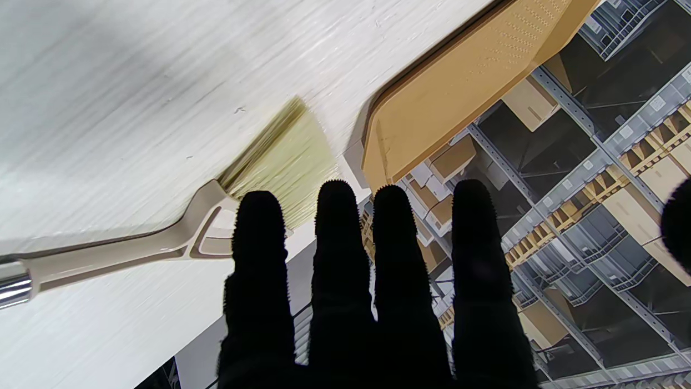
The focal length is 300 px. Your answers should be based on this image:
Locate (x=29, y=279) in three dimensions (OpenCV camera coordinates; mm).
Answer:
(-158, 43, 154)

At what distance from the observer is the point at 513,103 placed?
0.599m

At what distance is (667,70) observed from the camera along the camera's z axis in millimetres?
497

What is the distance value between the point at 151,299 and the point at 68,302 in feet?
0.230

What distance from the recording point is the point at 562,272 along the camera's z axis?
553 mm

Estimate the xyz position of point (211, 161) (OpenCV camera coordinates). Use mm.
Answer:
(-79, -19, 182)

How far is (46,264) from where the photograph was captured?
16.1 centimetres

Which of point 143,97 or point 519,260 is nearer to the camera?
point 143,97

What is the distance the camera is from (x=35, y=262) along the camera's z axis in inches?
6.27

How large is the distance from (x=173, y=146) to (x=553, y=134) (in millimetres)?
648

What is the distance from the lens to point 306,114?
19.1cm

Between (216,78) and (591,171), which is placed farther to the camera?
(591,171)

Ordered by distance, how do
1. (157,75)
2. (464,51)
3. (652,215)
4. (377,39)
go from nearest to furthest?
(157,75), (377,39), (464,51), (652,215)

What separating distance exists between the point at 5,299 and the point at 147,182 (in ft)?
0.272

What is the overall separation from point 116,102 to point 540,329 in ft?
2.267

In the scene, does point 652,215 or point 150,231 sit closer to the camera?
point 150,231

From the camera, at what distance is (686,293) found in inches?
18.96

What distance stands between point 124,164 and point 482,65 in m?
0.334

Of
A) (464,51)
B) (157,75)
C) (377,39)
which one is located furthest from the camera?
(464,51)

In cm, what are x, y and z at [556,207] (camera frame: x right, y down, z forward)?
(40.3, 2.4, 56.6)

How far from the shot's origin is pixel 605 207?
0.537 metres

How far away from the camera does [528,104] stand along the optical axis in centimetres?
58.8

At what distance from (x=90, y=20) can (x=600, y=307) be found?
735 millimetres
